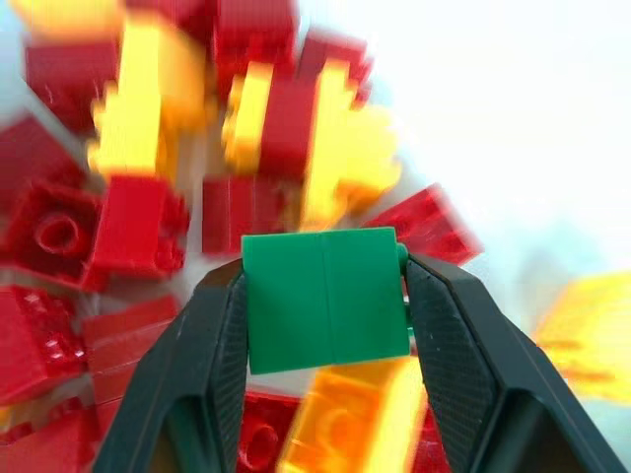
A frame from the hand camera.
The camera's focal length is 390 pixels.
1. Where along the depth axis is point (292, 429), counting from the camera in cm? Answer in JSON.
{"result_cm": 12}
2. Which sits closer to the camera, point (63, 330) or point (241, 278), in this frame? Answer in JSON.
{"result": "point (241, 278)"}
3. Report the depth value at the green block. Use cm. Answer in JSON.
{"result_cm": 9}
